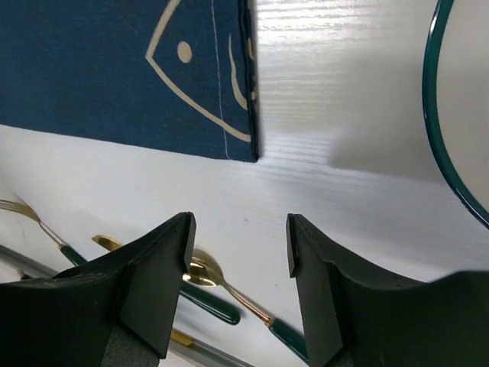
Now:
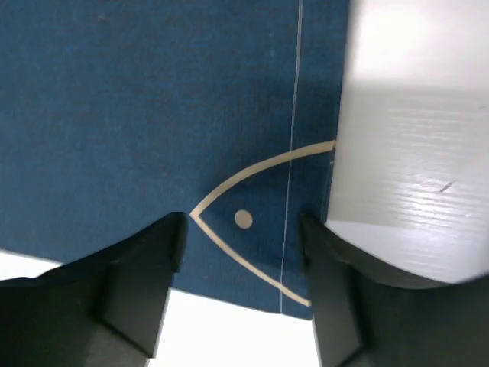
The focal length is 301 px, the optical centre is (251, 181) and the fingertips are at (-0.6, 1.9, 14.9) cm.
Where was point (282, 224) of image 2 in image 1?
[214, 51]
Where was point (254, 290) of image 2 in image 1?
[204, 133]
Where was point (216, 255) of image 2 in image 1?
[169, 99]
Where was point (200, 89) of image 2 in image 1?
out of view
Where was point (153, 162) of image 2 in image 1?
[110, 4]
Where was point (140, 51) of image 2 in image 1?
out of view
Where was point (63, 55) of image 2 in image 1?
out of view
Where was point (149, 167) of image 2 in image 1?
[108, 10]
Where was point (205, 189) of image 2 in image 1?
[152, 25]
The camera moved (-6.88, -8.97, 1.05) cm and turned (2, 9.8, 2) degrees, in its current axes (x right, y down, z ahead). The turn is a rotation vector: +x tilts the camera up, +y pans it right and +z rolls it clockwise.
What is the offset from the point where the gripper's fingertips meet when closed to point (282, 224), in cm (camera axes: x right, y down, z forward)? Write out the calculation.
In image 1: (214, 51)
Lens distortion: small
Without the rotation = (214, 51) rotated by (-2, -9.8, -2) degrees = (157, 61)
Parallax in y = 61 - 224 = -163 px
Pixels from centre = 61 - 181 = -120 px
Depth = (focal length * move down - pixels from centre * move ahead) / parallax = (301 * (-8.97) - (-120) * 1.05) / (-163) = (-2699.97 - (-126)) / (-163) = -2573.97 / (-163) = 15.8 cm
Right of the camera = (x - centre x) * depth / focal length = (282 - 251) * 15.8 / 301 = 1.6 cm
Down from the camera = (y - centre y) * depth / focal length = (224 - 181) * 15.8 / 301 = 2.3 cm
Offset = (right, down, depth) - fingertips = (1.6, 2.3, 15.8) - (-0.6, 1.9, 14.9) = (2.2, 0.4, 0.9) cm
Between the fingers? maybe
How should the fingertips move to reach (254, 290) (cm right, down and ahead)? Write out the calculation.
In image 1: (204, 133)
Lens distortion: small
Without the rotation = (204, 133) rotated by (-2, -9.8, -2) degrees = (148, 145)
Parallax in y = 145 - 290 = -145 px
Pixels from centre = 145 - 181 = -36 px
Depth = (focal length * move down - pixels from centre * move ahead) / parallax = (301 * (-8.97) - (-36) * 1.05) / (-145) = (-2699.97 - (-37.8)) / (-145) = -2662.17 / (-145) = 18.4 cm
Right of the camera = (x - centre x) * depth / focal length = (254 - 251) * 18.4 / 301 = 0.2 cm
Down from the camera = (y - centre y) * depth / focal length = (290 - 181) * 18.4 / 301 = 6.7 cm
Offset = (right, down, depth) - fingertips = (0.2, 6.7, 18.4) - (-0.6, 1.9, 14.9) = (0.8, 4.8, 3.5) cm
Between the fingers? no
